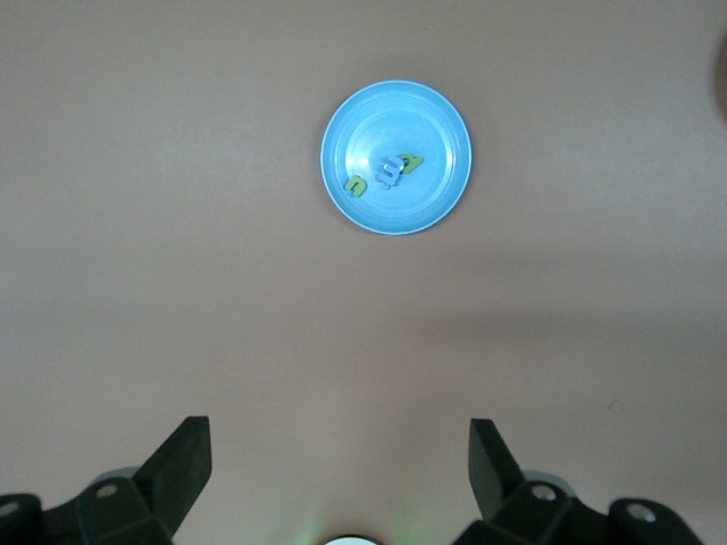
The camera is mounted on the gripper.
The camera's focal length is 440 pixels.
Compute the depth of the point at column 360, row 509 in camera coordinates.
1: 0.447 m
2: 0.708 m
2: 0.708 m
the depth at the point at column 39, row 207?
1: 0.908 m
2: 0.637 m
2: 0.637 m
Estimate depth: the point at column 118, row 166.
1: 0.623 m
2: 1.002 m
1: 0.623 m
